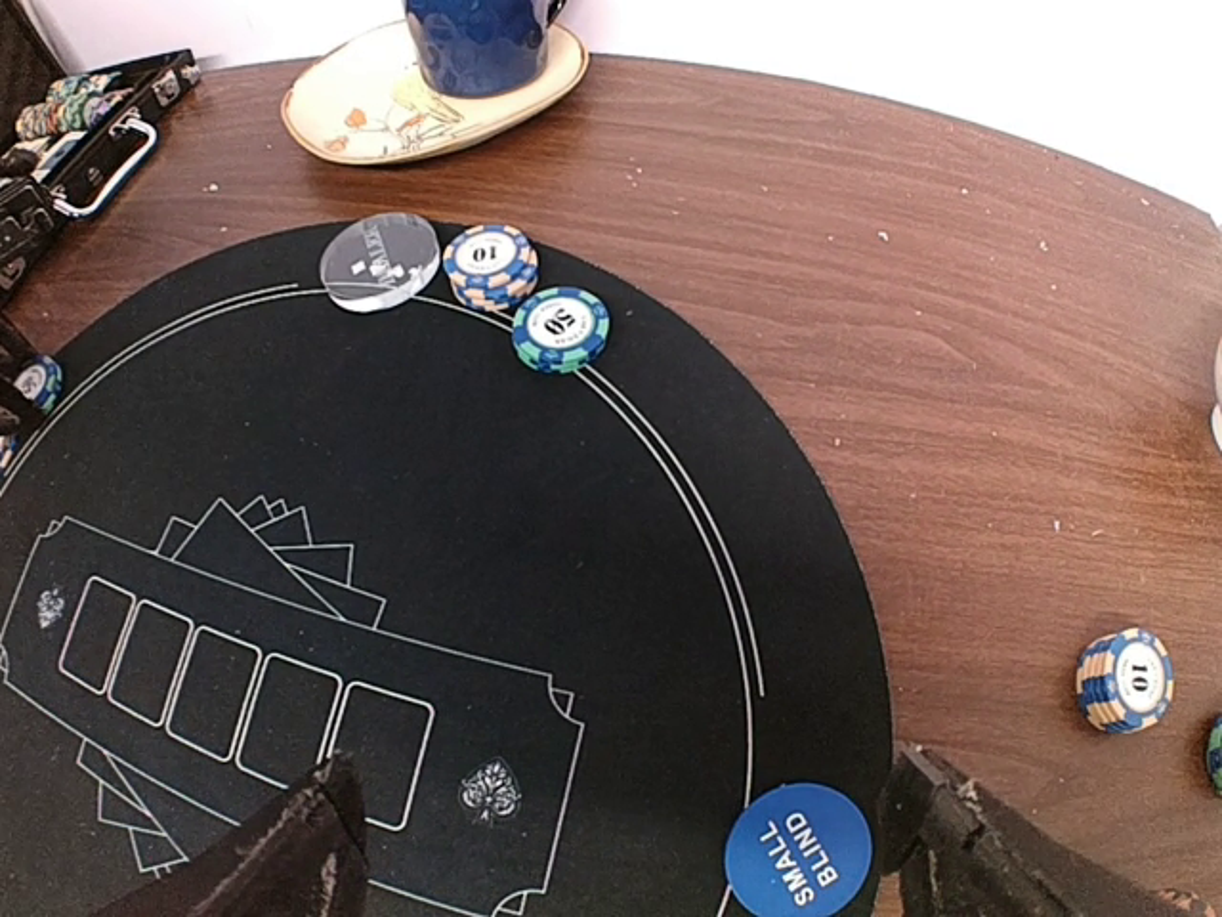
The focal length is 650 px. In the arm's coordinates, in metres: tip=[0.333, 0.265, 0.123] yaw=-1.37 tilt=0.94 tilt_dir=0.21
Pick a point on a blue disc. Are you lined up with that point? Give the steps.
Blue disc: at (799, 849)
Going straight down, the gripper lands at: (636, 797)
Error right in the image ≈ 0.051 m
Error up in the image ≈ -0.021 m
Image right, in the arm's axes = (cos(yaw), sin(yaw)) = (cos(-1.37), sin(-1.37)) = (0.199, -0.980)
Image up, in the arm's axes = (-sin(yaw), cos(yaw)) = (0.980, 0.199)
Move = error right * image right + error up * image up = 0.051 * (0.199, -0.980) + (-0.021) * (0.980, 0.199) = (-0.010, -0.054) m
Goal = tip + move = (0.333, 0.265) + (-0.010, -0.054) = (0.323, 0.211) m
Distance to move = sqrt((-0.010)^2 + (-0.054)^2) = 0.055 m
Lined up (within 0.02 m)? 0.055 >= 0.02, so no
